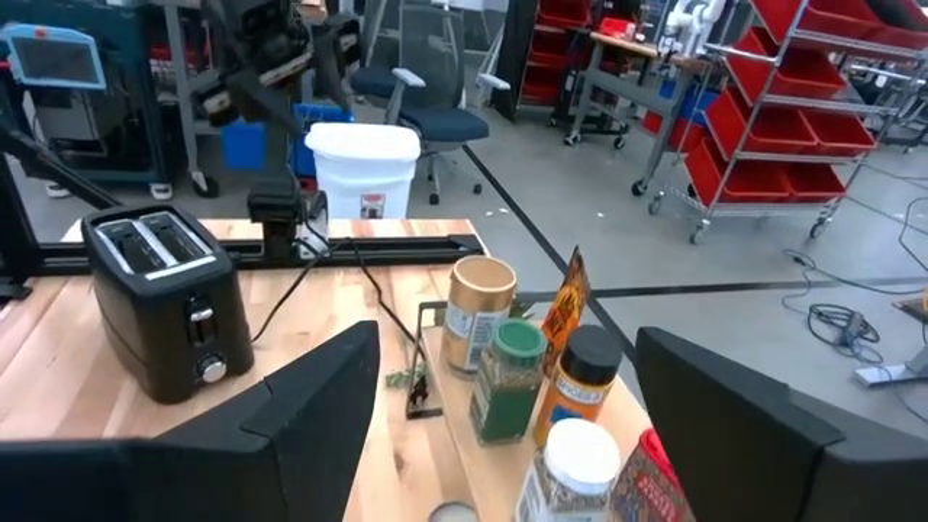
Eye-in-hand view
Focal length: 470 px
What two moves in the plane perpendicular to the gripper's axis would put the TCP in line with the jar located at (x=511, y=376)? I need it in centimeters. 2.3 centimetres right, 15.1 centimetres down
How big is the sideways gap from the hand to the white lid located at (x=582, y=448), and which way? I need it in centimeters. 5.9 centimetres right
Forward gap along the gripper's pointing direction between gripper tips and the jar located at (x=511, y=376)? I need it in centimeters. 21.0 centimetres
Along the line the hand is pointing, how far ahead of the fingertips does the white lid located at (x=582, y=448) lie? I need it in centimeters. 13.1 centimetres
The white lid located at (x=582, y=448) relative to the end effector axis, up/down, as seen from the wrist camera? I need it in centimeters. 14.9 centimetres down
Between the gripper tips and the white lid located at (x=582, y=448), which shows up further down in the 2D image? the white lid located at (x=582, y=448)
